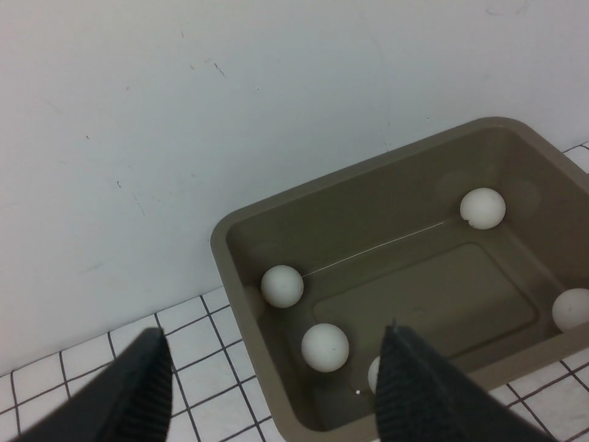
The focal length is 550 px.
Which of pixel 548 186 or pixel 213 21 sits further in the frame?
pixel 548 186

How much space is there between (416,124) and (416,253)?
0.12 m

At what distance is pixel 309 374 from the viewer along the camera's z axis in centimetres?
46.4

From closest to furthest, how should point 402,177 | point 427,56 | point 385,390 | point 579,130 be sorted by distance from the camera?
point 385,390 < point 427,56 < point 402,177 < point 579,130

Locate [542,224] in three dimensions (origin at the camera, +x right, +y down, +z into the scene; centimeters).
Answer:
(21.8, 0.4, 50.3)

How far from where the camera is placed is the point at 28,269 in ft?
1.43

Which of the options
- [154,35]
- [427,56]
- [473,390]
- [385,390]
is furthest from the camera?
[427,56]

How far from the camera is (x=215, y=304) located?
529 millimetres

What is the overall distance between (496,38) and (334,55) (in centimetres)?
14.7

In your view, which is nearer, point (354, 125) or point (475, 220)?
point (354, 125)

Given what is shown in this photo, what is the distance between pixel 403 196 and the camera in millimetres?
519

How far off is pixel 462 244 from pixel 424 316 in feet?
0.29

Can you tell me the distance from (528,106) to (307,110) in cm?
23.3

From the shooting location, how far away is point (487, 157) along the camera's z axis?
0.53 m

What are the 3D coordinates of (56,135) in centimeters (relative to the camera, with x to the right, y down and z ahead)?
(-16.1, -5.8, 36.8)

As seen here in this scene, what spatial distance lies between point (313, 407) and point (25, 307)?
258 mm

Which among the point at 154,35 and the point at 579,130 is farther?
the point at 579,130

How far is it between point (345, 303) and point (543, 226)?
0.18m

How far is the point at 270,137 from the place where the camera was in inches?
17.53

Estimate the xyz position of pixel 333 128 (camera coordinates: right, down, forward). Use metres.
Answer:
(0.032, -0.077, 0.465)

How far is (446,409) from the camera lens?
0.08 meters

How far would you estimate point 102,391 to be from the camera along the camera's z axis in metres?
0.09

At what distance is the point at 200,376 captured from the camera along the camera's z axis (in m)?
0.48
